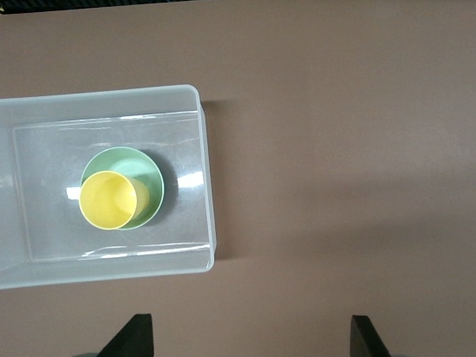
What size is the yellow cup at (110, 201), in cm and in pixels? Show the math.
Physical size ≈ 8.4 cm
Edges: (81, 190), (140, 212)
Apparent size = sqrt((140 - 81)^2 + (212 - 190)^2) = 63 px
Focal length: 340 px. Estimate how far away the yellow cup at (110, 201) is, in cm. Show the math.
Depth = focal length * physical size / apparent size = 340 * 8.4 / 63 = 45.3 cm
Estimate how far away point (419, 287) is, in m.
0.551
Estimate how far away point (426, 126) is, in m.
0.532
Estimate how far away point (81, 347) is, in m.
0.541
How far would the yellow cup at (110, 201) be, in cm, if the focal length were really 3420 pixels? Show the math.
Depth = focal length * physical size / apparent size = 3420 * 8.4 / 63 = 456.0 cm
